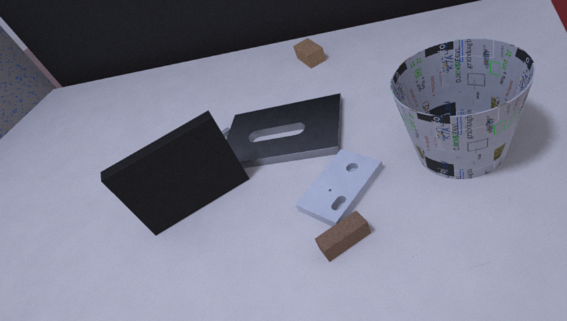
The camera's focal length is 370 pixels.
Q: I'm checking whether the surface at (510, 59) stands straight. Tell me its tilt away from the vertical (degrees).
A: 9 deg
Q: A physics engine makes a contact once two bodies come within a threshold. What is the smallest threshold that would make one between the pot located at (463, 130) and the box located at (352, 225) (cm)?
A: 10.8 cm
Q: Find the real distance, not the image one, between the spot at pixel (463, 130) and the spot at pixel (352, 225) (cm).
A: 15.8 cm
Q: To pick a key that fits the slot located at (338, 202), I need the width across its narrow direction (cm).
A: 1.3 cm
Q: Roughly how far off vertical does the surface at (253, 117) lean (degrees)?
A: 90 deg
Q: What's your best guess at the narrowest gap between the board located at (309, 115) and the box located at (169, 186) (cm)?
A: 0.9 cm
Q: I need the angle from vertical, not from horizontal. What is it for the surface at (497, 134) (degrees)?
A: 10 deg
